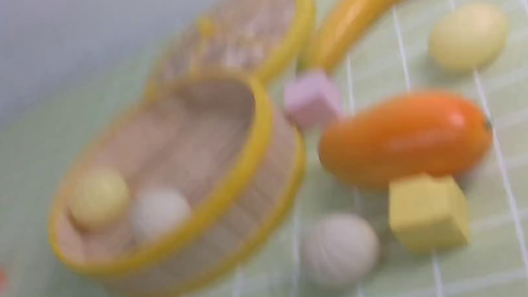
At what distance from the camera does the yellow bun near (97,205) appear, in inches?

20.4

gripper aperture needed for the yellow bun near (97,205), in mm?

55

